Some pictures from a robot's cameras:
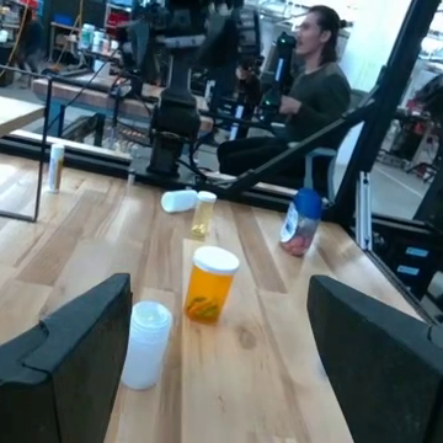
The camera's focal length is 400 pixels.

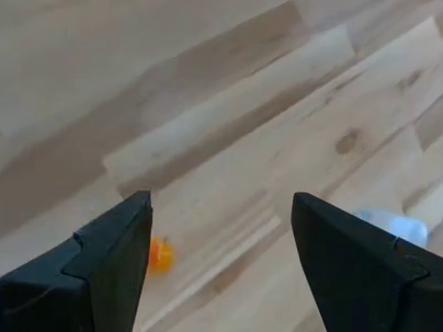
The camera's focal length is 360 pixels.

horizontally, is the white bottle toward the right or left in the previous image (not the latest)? left
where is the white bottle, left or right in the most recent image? right
